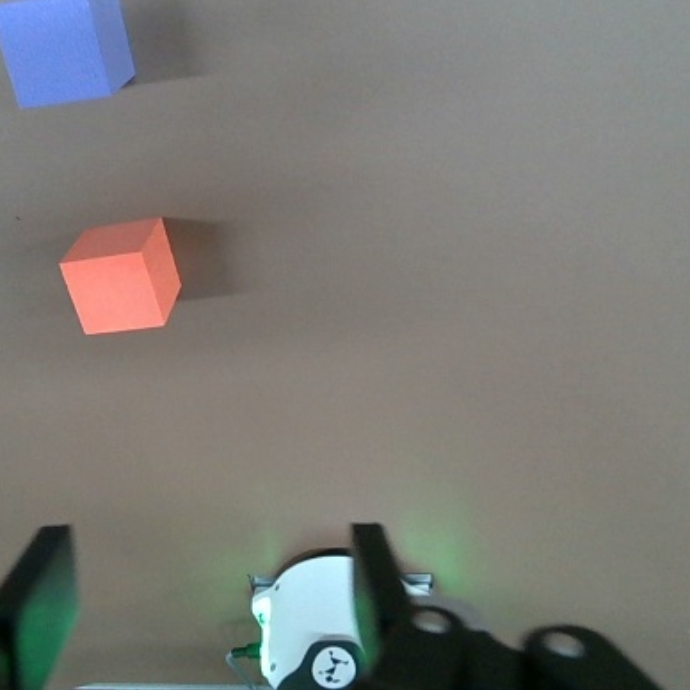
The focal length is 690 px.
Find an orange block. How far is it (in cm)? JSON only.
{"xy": [120, 272], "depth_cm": 47.6}
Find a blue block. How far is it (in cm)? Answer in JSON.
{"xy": [64, 45], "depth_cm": 39.8}
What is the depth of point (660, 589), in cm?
65.7
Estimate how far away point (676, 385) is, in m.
0.540
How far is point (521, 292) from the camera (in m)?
0.514
